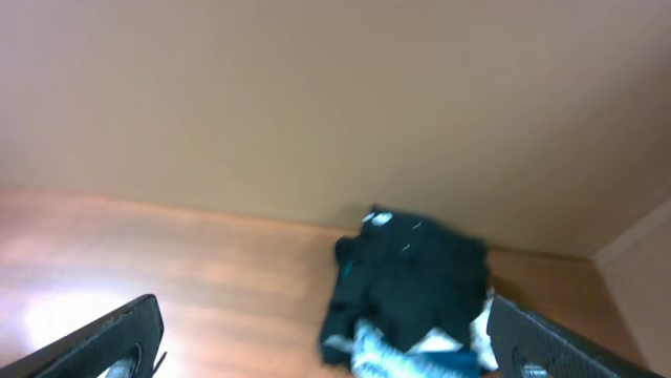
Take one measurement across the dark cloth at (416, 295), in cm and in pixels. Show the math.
Real size ≈ 22.5 cm
Opposite edges: (336, 282), (481, 307)
Size in pixels = √((481 - 336)² + (307 - 282)²) = 147 px
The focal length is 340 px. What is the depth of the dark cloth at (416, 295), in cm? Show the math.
Depth = focal length · real size / size in pixels = 340 · 22.5 / 147 = 52.0 cm
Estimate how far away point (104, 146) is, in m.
0.706
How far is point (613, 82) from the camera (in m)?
0.467
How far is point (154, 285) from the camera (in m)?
0.665
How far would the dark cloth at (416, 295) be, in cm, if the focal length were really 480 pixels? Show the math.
Depth = focal length · real size / size in pixels = 480 · 22.5 / 147 = 73.5 cm
